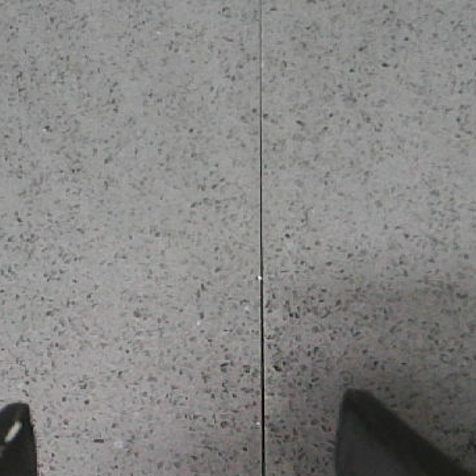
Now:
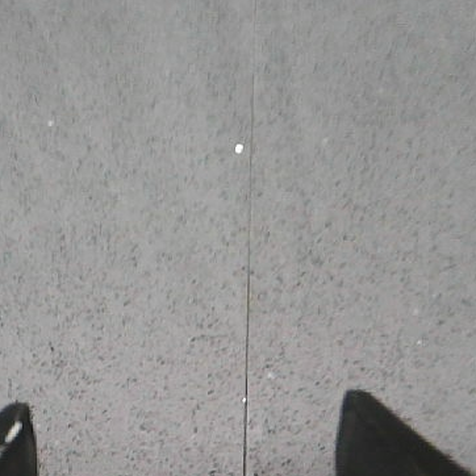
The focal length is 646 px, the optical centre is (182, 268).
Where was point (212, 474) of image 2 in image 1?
[222, 367]
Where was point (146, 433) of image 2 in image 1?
[141, 321]
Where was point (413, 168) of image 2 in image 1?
out of view
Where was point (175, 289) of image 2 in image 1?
[168, 141]
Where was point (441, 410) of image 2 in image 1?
out of view
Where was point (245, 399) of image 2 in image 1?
[260, 277]
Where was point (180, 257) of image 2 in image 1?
[173, 98]
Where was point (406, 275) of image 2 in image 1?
[464, 113]
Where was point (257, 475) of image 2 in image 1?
[276, 368]
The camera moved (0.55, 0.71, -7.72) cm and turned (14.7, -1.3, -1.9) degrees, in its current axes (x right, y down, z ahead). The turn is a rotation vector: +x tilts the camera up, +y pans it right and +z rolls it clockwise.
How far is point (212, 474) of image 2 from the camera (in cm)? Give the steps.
Match in image 1: (222, 367)
Lens distortion: small
Corrected for the turn = (222, 367) rotated by (-14.7, 1.3, 1.9) degrees = (234, 550)
Disparity in y = 550 - 474 = 76 px
Pixels from centre = 550 - 268 = 282 px
Depth = (focal length · move down - pixels from centre · move ahead) / disparity = (646 · 0.71 - 282 · (-7.72)) / 76 = (458.66 - (-2177.04)) / 76 = 2635.7 / 76 = 34.7 cm
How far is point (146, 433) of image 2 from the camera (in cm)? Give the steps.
Match in image 1: (141, 321)
Lens distortion: small
Corrected for the turn = (141, 321) rotated by (-14.7, 1.3, 1.9) degrees = (149, 494)
Disparity in y = 494 - 433 = 61 px
Pixels from centre = 494 - 268 = 226 px
Depth = (focal length · move down - pixels from centre · move ahead) / disparity = (646 · 0.71 - 226 · (-7.72)) / 61 = (458.66 - (-1744.72)) / 61 = 2203.38 / 61 = 36.1 cm
